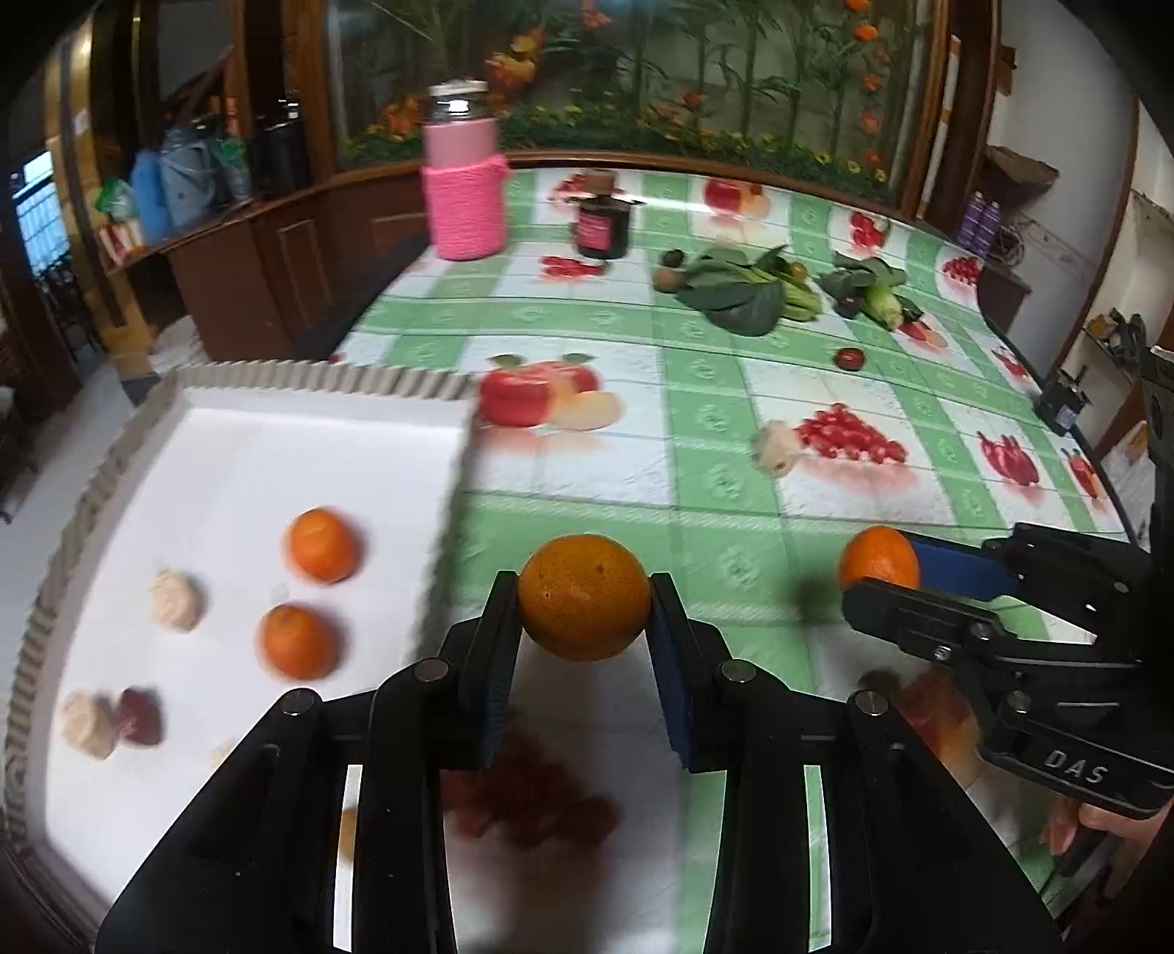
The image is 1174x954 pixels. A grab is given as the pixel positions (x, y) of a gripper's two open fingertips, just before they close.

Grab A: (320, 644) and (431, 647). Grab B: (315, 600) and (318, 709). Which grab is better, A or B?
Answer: B

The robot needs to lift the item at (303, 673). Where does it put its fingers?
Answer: [[273, 701], [341, 605]]

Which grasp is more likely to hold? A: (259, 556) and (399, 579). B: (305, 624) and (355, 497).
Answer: A

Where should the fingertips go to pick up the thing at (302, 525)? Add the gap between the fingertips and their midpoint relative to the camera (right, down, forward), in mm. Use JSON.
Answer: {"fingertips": [[280, 589], [373, 524]], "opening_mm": 53, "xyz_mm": [-112, 34, 175]}

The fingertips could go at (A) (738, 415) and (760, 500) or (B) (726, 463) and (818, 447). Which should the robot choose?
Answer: B

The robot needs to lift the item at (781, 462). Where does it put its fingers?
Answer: [[737, 436], [809, 473]]

